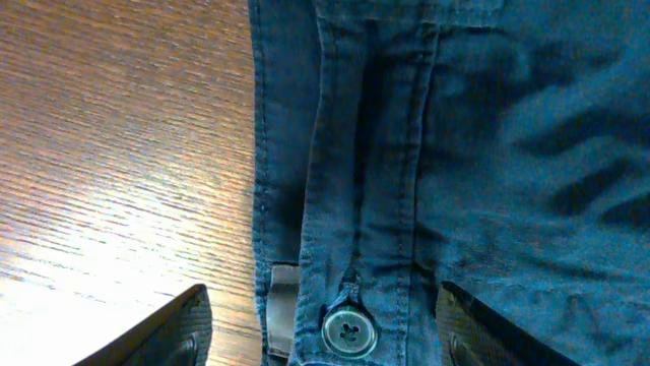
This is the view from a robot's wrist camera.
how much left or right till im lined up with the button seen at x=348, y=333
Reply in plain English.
0.008 m to the right to line up with the button seen at x=348, y=333.
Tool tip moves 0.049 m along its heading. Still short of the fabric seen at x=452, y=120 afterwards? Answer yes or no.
No.
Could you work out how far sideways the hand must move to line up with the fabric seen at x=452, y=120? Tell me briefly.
About 0.037 m to the right, I think.
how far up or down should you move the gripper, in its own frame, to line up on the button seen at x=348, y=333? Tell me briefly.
Move 0.020 m down.
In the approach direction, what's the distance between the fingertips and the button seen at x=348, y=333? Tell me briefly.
It's 0.005 m.
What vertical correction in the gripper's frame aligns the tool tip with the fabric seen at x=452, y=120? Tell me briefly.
The gripper should go 0.047 m up.
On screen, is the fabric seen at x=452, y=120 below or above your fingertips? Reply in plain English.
In the camera image, the fabric seen at x=452, y=120 is above the fingertips.
